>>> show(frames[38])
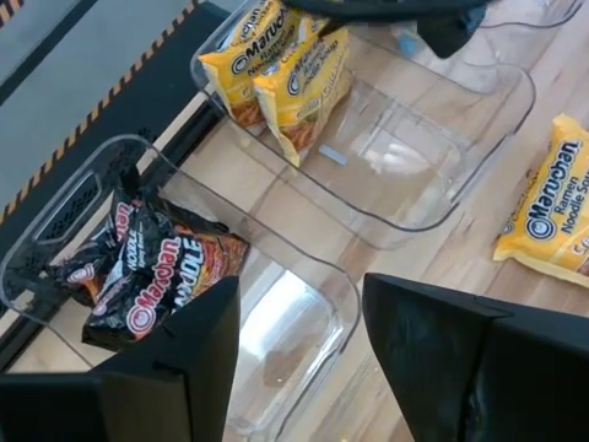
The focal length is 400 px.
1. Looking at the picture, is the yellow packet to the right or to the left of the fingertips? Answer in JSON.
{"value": "right"}
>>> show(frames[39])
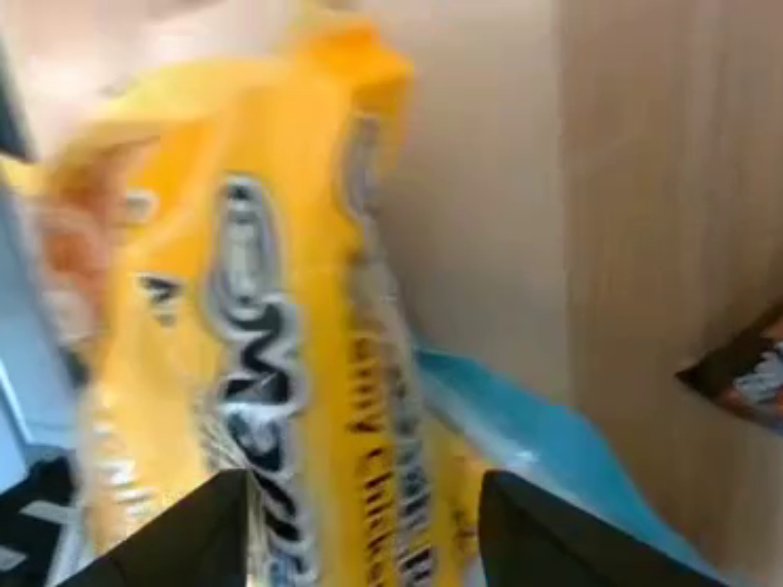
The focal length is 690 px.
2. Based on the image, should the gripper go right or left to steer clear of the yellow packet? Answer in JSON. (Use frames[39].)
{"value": "right"}
